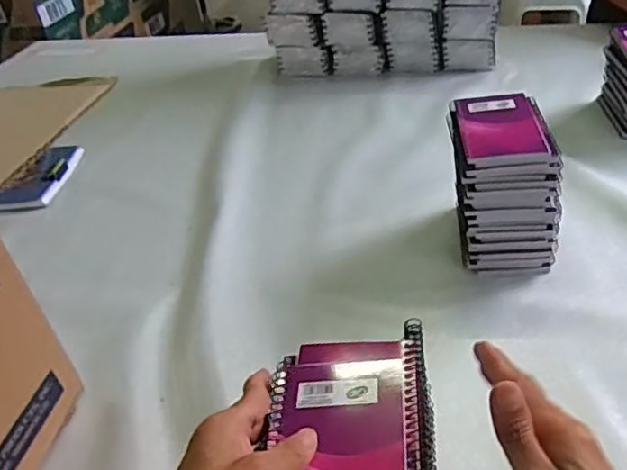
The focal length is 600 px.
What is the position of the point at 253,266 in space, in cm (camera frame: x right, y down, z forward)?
(-6.6, 3.6, 70.0)

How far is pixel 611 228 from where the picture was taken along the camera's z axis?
66.6 centimetres

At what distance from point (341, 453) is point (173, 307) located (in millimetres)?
370

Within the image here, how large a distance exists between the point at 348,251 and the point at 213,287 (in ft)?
0.522

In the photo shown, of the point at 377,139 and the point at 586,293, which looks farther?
the point at 377,139

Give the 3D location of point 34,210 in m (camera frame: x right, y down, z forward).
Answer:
(-0.365, -0.033, 0.847)

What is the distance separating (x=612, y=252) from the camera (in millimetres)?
634

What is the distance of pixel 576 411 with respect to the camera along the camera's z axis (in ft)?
1.581

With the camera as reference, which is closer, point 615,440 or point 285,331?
point 615,440

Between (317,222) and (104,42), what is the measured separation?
0.958m

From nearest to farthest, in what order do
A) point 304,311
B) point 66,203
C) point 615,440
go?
point 615,440, point 304,311, point 66,203

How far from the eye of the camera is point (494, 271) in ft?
2.091

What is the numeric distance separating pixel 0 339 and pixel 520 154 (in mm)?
466

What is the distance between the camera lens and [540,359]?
0.533m

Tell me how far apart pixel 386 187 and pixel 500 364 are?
18.96 inches

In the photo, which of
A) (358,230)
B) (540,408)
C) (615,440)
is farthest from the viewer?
(358,230)

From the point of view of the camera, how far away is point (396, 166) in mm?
842

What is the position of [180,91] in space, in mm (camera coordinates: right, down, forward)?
(-247, -274, 1177)

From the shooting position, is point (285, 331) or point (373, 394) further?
point (285, 331)

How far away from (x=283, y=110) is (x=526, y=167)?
0.555 m

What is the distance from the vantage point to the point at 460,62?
3.506ft

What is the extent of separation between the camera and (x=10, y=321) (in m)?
0.499

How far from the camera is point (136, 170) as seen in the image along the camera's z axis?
3.003ft
